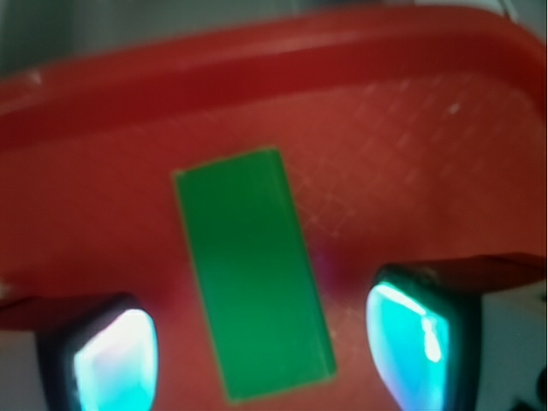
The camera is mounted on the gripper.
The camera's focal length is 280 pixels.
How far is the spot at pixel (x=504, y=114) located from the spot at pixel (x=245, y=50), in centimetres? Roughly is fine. Around 10 centimeters.
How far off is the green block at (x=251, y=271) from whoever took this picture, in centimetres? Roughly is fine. Around 9 centimeters.
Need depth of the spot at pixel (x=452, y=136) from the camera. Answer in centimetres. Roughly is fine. Around 10 centimeters.
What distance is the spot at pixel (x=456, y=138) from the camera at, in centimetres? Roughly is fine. Around 10 centimeters.
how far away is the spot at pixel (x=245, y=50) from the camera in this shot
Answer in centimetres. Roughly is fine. Around 9 centimeters.
